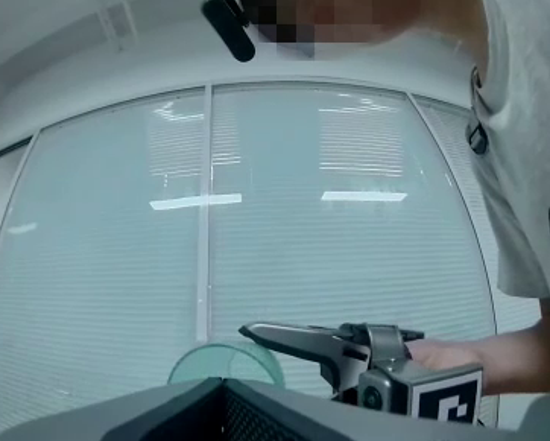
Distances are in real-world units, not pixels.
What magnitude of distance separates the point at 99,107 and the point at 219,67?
27.26 inches

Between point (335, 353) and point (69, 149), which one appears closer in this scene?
point (335, 353)

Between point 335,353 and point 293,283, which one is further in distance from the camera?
point 293,283

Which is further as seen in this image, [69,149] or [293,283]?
[69,149]

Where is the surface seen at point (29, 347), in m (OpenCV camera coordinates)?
(-0.888, 0.426, 0.450)

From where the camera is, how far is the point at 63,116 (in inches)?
38.79

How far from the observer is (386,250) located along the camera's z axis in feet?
2.552

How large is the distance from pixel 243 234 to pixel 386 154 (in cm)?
71.9

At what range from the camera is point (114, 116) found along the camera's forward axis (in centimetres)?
101.0

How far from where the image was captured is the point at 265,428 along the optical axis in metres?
0.062

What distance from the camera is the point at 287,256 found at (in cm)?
72.7

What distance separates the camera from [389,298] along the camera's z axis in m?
0.697

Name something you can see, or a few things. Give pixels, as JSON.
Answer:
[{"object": "cup", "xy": [225, 364]}]

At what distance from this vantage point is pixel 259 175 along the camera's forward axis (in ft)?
2.845

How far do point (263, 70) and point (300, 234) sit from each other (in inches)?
38.10

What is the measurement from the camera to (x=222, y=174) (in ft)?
2.810

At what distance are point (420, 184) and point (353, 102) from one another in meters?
0.522

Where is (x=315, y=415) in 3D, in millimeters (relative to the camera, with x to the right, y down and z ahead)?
(17, 64, 60)
